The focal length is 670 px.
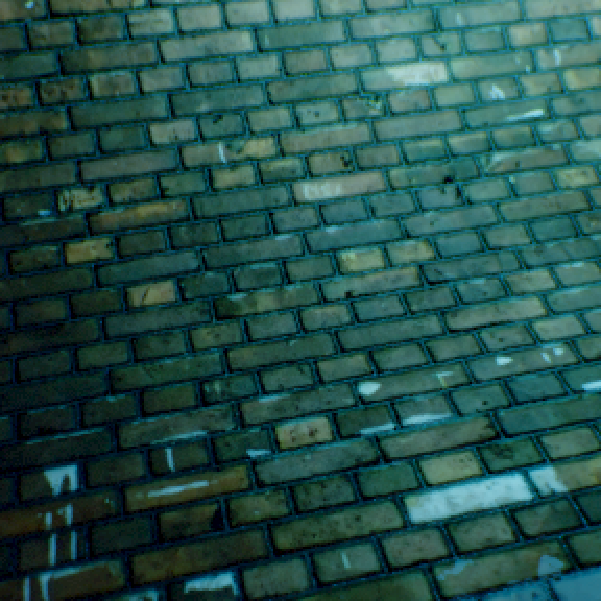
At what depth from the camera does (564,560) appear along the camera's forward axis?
1368 millimetres

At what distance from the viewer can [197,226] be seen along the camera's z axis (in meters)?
2.10

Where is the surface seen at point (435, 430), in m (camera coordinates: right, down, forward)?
(0.34, 0.33, 1.65)

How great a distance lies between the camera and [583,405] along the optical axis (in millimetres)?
1713

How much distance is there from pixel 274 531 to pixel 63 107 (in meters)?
1.52

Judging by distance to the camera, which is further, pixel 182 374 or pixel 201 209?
pixel 201 209

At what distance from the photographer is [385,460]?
158 centimetres

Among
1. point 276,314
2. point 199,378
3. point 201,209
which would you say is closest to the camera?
point 199,378

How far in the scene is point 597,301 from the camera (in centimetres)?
200

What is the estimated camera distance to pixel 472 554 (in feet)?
4.52

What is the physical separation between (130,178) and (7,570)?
125 centimetres

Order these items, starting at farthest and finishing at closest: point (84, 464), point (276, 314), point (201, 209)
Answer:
point (201, 209) → point (276, 314) → point (84, 464)

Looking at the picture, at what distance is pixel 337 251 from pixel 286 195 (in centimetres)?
25

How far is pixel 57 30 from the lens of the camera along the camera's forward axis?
7.54 ft

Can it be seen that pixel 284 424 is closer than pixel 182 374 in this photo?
Yes

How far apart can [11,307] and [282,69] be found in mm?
1165

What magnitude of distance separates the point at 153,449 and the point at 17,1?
60.8 inches

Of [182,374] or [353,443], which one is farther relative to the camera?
[182,374]

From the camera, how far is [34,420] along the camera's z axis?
1.65 metres

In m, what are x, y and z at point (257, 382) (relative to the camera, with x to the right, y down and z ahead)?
(-0.12, 0.23, 1.76)

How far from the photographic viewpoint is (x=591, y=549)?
1.39 metres

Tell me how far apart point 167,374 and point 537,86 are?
162cm

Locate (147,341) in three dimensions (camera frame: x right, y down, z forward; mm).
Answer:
(-425, 123, 1845)
